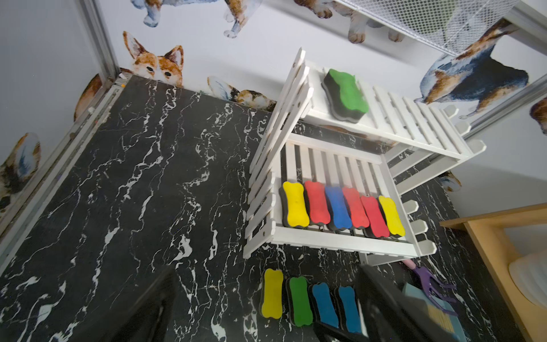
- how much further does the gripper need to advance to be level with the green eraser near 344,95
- The axial distance from the jaws to the green eraser near 344,95 is 0.171 meters.
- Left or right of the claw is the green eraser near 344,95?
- To bring the tool in line with the green eraser near 344,95, nudge it right.
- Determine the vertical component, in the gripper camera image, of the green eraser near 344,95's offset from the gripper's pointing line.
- Looking through the wrist camera, the vertical separation between the gripper's forward line and the green eraser near 344,95 is 0.058 meters up.
